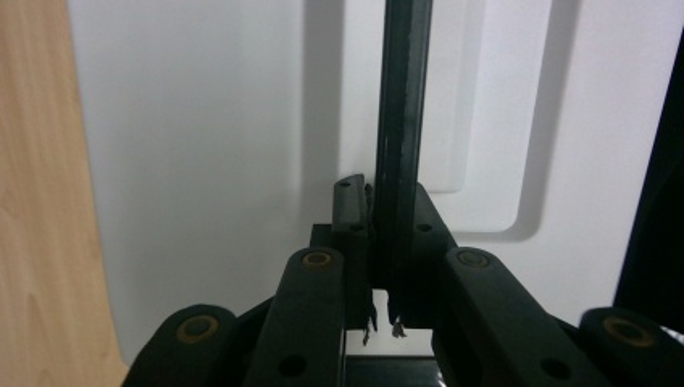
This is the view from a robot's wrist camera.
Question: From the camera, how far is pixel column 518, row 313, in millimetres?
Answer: 60 millimetres.

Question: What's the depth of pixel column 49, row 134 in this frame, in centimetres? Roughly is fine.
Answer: 24 centimetres.

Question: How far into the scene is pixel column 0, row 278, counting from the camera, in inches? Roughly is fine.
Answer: 11 inches.

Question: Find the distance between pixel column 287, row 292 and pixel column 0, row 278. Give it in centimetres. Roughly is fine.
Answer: 33 centimetres.

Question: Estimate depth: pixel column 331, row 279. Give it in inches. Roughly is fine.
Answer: 3 inches.

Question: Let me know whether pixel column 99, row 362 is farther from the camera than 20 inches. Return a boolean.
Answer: False

